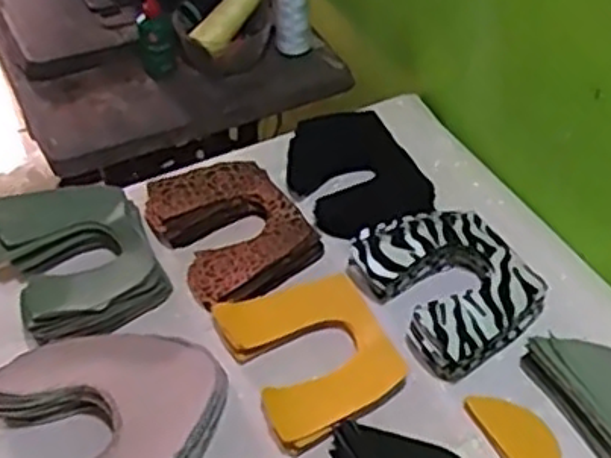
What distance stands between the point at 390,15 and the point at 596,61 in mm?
371

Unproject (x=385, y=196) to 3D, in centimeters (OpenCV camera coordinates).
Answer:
(8.4, -3.4, 88.7)

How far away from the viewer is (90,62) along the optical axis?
1097 millimetres

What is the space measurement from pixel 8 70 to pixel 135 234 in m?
0.437

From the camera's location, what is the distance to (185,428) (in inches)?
25.67

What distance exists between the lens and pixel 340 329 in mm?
770

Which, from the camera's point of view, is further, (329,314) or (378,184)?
(378,184)

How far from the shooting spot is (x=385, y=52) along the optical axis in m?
1.085

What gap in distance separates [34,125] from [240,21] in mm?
293

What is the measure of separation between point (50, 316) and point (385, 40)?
56.4 centimetres

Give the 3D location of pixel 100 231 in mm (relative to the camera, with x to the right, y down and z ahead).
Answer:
(-201, 2, 837)

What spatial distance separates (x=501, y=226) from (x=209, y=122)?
39.8 centimetres

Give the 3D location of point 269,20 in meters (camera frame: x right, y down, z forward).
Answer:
(-0.047, -0.269, 1.098)

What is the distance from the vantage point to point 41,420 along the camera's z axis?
2.358 feet

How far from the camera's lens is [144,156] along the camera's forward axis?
1.026 metres

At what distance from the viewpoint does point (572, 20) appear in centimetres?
76.6

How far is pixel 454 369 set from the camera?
73.3cm

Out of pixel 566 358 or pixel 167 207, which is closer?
pixel 566 358

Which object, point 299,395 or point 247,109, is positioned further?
point 247,109

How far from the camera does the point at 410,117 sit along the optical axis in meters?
1.002

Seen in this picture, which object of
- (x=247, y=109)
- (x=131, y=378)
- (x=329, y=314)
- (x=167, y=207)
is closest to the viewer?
(x=131, y=378)

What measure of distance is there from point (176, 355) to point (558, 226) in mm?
422

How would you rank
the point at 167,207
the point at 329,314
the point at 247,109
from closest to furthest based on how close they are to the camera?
the point at 329,314 → the point at 167,207 → the point at 247,109
